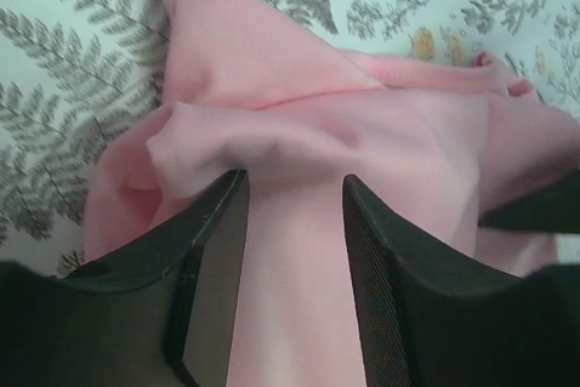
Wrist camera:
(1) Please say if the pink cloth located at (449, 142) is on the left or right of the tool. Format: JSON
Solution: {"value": "right"}
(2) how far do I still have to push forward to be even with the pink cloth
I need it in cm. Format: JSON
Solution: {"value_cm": 4.8}
